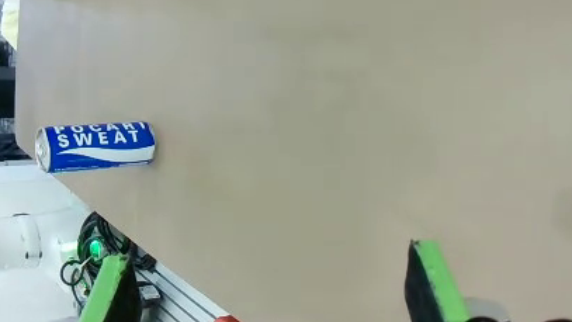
Question: With the gripper opened to 8.3 centimetres, will the can at 87,145 fit between the fingers? Write 1 for yes and 0 for no.
Answer: 1

Question: How far does the camera sit from the can at 87,145?
Answer: Depth: 50.2 centimetres.

Question: wondering how long the can at 87,145 is
Answer: About 12.7 centimetres.

